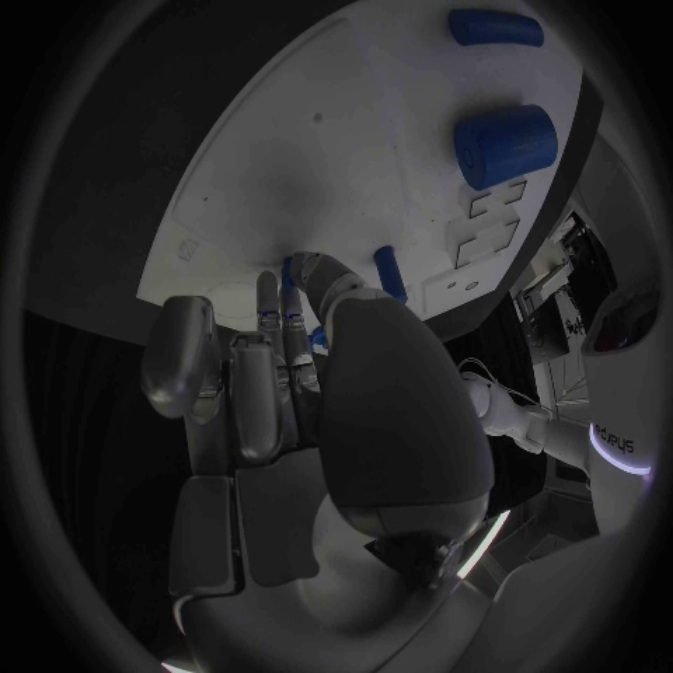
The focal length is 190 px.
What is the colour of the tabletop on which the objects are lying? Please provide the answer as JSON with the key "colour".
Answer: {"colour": "white"}
Depth reading at the spot at pixel (466, 303)? Answer in millimetres.
Answer: 339
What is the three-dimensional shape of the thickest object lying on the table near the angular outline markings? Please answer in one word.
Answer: Cylinder
How much farther from the camera is the spot at pixel (438, 269) than the spot at pixel (181, 177)? Answer in millimetres.
Answer: 127
Compute the depth of the board near (309, 142) in camera coordinates. Answer in millimetres.
Answer: 65
Estimate the camera's range to the spot at pixel (317, 209). Answer in millimetres.
Answer: 96
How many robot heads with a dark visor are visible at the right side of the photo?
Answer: There is one robot head visible at the right side.
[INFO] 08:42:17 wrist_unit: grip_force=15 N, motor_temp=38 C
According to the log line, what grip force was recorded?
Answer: 15 N
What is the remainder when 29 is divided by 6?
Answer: The remainder when 29 is divided by 6 is 5.
